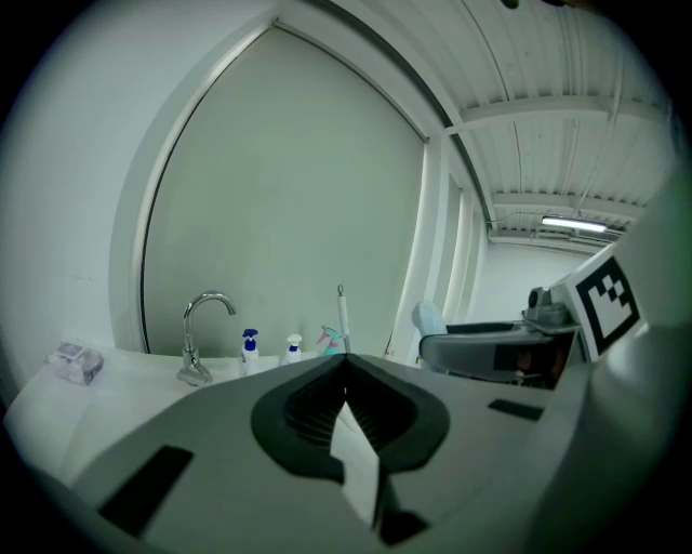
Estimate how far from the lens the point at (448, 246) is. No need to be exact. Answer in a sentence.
The camera is separated from the point at (448, 246) by 1.62 m.
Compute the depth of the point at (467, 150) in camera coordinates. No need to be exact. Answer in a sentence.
Relative to the camera, the point at (467, 150) sits at a depth of 1.23 m.
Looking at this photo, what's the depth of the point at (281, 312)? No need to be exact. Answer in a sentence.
The z-distance from the camera to the point at (281, 312) is 0.69 m.
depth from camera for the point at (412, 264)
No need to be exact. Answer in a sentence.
From where the picture was taken, the point at (412, 264) is about 1.24 m away.
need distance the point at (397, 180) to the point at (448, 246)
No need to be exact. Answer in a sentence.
As the crow flies, the point at (397, 180) to the point at (448, 246) is 1.04 m.
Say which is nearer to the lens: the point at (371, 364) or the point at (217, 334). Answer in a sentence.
Of the point at (371, 364) and the point at (217, 334), the one in front from the camera's view is the point at (371, 364).
